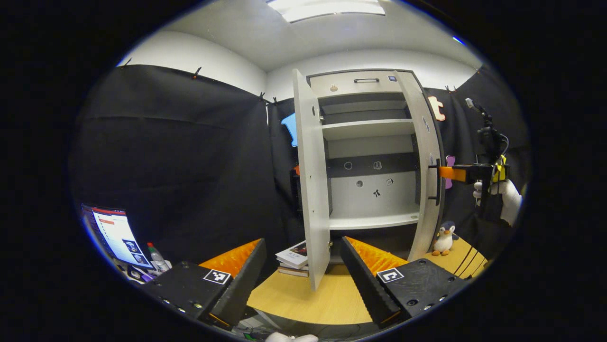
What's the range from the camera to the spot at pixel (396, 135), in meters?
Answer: Somewhere near 0.680 m.
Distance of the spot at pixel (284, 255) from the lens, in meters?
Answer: The depth is 0.717 m.
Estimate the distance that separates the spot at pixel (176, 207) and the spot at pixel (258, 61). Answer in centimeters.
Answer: It's about 209.9 cm.
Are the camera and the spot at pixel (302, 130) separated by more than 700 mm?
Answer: no
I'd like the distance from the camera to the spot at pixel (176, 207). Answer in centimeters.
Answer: Estimated at 54.1 cm.
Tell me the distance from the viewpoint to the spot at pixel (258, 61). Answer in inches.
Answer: The depth is 56.4 in.
